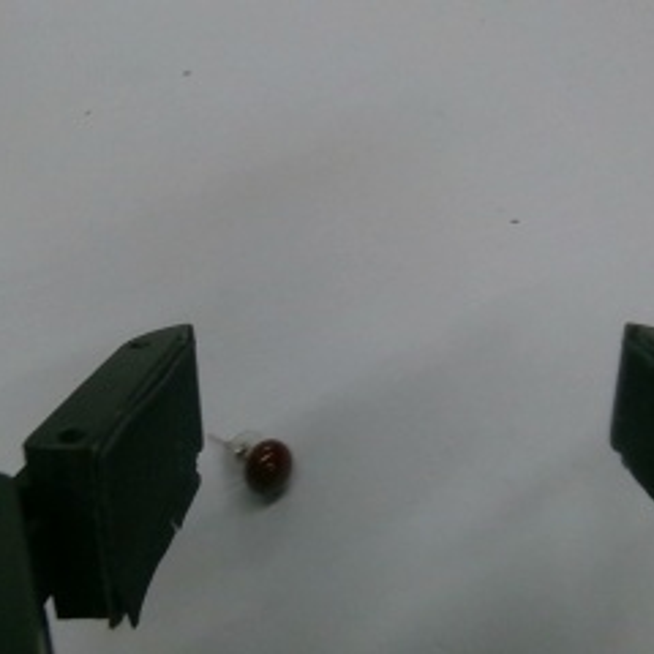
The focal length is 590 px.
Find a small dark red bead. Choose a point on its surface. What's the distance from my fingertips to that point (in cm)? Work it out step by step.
Where the fingertips would meet: pixel (394, 366), depth: about 11.4 cm
Small dark red bead: pixel (268, 456), depth: about 12.8 cm
Ahead = object depth - fingertip depth = 12.8 - 11.4 = 1.4 cm
Right of the fingertips: about -2.6 cm
Down from the fingertips: about 2.0 cm
Straight-line distance = sqrt(ahead^2 + right^2 + down^2) = sqrt(1.4^2 + (-2.6)^2 + 2.0^2) = 3.6 cm
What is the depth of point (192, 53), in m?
0.194
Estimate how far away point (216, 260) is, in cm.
15.6
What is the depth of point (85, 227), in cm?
16.0
